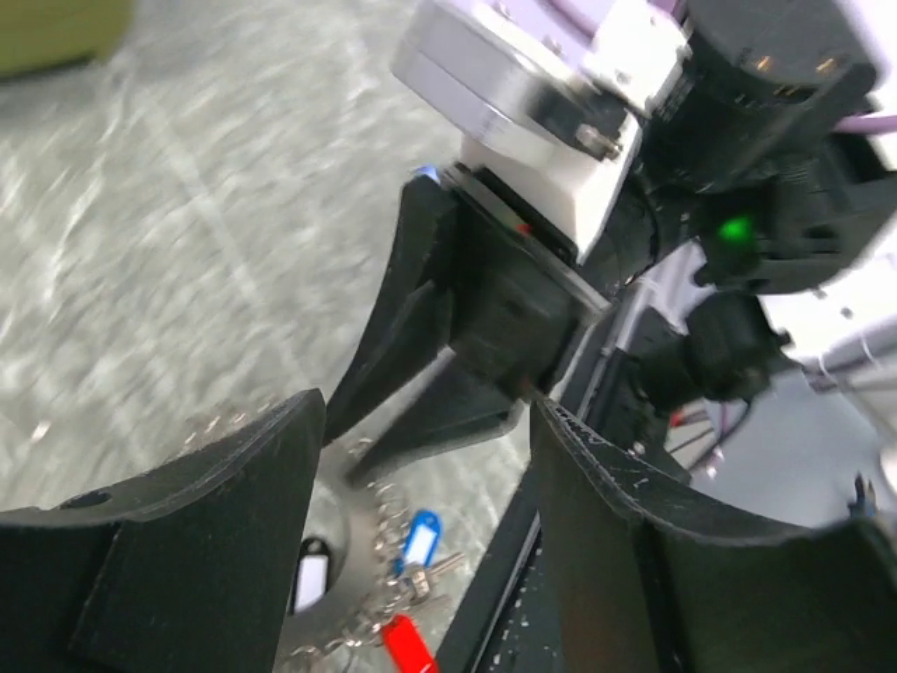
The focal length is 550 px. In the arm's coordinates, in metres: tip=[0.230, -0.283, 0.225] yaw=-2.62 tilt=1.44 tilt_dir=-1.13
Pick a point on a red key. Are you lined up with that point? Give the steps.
Red key: at (400, 647)
Going straight down, the gripper lands at: (246, 537)
Error right in the picture ≈ 0.099 m
Error up in the picture ≈ -0.052 m
Picture right, in the arm's axes = (cos(yaw), sin(yaw)) = (cos(-2.62), sin(-2.62)) = (-0.867, -0.498)
Picture up, in the arm's axes = (-sin(yaw), cos(yaw)) = (0.498, -0.867)
Move = error right × picture right + error up × picture up = 0.099 × (-0.867, -0.498) + (-0.052) × (0.498, -0.867) = (-0.112, -0.004) m
New position = tip + move = (0.230, -0.283) + (-0.112, -0.004) = (0.118, -0.287) m
Distance to move = √((-0.112)² + (-0.004)²) = 0.112 m
Lined up (within 0.02 m)? 0.112 ≥ 0.02, so no
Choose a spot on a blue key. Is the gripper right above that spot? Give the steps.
Blue key: at (416, 539)
Going straight down, the gripper lands at: (246, 537)
Error right in the picture ≈ 0.107 m
Error up in the picture ≈ 0.010 m
Picture right, in the arm's axes = (cos(yaw), sin(yaw)) = (cos(-2.62), sin(-2.62)) = (-0.867, -0.498)
Picture up, in the arm's axes = (-sin(yaw), cos(yaw)) = (0.498, -0.867)
Move = error right × picture right + error up × picture up = 0.107 × (-0.867, -0.498) + 0.010 × (0.498, -0.867) = (-0.088, -0.062) m
New position = tip + move = (0.230, -0.283) + (-0.088, -0.062) = (0.142, -0.345) m
Distance to move = √((-0.088)² + (-0.062)²) = 0.108 m
Lined up (within 0.02 m)? 0.108 ≥ 0.02, so no
